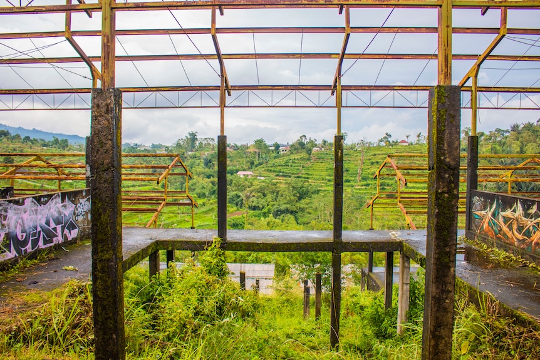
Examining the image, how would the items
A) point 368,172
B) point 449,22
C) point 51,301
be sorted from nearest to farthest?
1. point 449,22
2. point 51,301
3. point 368,172

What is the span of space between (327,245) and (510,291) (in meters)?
3.33

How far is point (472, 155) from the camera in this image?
786cm

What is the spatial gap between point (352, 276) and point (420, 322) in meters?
12.5

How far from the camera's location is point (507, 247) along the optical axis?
6676 mm

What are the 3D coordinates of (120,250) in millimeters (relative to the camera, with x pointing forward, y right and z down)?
(3492, -1627, 771)

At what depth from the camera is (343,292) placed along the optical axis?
528 inches

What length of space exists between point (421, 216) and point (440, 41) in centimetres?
2480

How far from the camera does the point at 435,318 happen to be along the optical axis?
332 cm

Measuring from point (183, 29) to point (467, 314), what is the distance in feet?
26.3

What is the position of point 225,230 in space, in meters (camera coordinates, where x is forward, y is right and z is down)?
(7.37, -1.03, 1.15)

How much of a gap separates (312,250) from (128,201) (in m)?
6.16

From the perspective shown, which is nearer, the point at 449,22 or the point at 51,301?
the point at 449,22

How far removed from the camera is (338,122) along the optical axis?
703cm

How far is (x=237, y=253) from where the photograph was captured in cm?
2095

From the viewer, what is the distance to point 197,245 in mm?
7316

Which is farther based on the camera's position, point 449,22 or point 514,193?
point 514,193

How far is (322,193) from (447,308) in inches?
1140

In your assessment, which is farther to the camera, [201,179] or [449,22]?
[201,179]

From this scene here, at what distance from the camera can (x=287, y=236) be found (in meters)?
7.85

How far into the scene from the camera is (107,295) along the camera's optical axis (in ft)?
11.2

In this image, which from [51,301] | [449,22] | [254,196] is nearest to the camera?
[449,22]

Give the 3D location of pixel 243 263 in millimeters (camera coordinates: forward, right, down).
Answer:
(19781, -1642, 5140)
